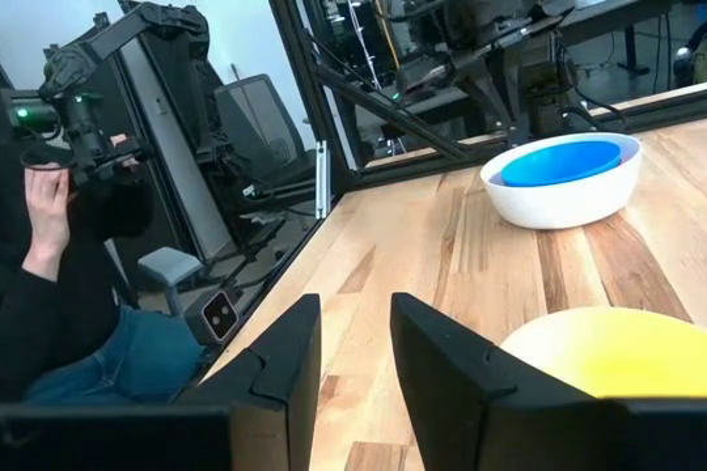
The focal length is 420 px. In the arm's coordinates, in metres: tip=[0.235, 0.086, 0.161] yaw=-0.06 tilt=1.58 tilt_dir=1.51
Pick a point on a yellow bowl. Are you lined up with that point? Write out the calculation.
Yellow bowl: pixel (609, 353)
Where the gripper would land, going straight down: below the image
Gap right in the image ≈ 0.127 m
Gap up in the image ≈ 0.121 m
Image right, in the arm's axes = (cos(yaw), sin(yaw)) = (cos(-0.06), sin(-0.06)) = (0.998, -0.060)
Image up, in the arm's axes = (-sin(yaw), cos(yaw)) = (0.060, 0.998)
Move = gap right × image right + gap up × image up = 0.127 × (0.998, -0.060) + 0.121 × (0.060, 0.998) = (0.134, 0.113) m
New position = tip + move = (0.235, 0.086) + (0.134, 0.113) = (0.369, 0.199) m
Length of the move = √(0.134² + 0.113²) = 0.175 m
Lined up (within 0.02 m)? 0.175 ≥ 0.02, so no
